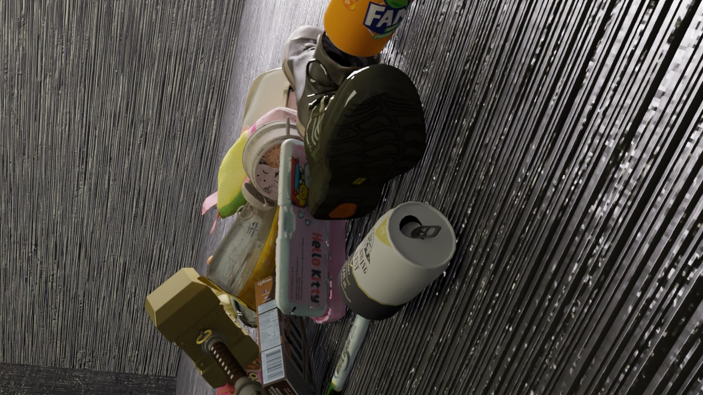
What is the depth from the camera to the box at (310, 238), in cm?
71.9
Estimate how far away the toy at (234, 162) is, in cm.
94.1
